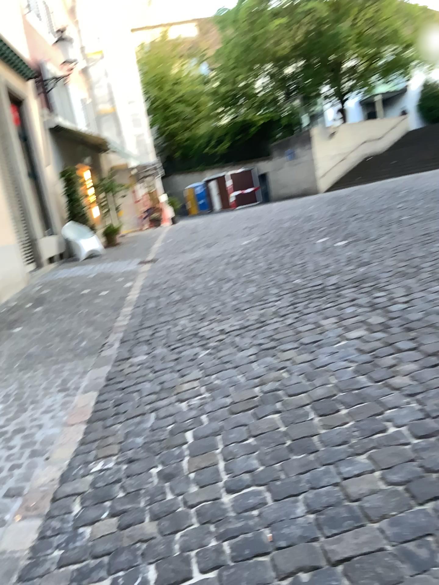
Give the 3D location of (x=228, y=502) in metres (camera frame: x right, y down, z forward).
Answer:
(0.04, 0.85, 1.92)

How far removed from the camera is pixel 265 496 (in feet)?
6.29

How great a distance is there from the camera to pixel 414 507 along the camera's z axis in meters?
1.68

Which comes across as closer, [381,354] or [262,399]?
[262,399]

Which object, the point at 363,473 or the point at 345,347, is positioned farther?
the point at 345,347

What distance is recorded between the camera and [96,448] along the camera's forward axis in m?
2.59

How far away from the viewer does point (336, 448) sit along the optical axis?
210 cm

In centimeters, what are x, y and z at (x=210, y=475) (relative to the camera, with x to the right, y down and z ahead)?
(-4, 82, 212)

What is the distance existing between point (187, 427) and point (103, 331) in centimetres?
233

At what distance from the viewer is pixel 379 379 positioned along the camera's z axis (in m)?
2.59

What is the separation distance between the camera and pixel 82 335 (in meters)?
4.63

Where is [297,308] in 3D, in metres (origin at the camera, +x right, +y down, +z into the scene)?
(0.65, 0.19, 4.04)

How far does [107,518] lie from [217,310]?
2684mm

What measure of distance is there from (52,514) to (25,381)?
5.76 ft

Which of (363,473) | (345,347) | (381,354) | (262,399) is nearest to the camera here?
(363,473)

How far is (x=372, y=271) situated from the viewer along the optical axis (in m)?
4.53

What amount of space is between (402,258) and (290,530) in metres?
3.54

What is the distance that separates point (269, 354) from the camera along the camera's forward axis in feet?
10.6

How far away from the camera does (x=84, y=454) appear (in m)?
2.55

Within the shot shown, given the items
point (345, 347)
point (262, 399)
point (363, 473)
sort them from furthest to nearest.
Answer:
point (345, 347) → point (262, 399) → point (363, 473)

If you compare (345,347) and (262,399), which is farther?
(345,347)

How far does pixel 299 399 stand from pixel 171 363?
1.21 m

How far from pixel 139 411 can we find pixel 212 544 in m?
1.25
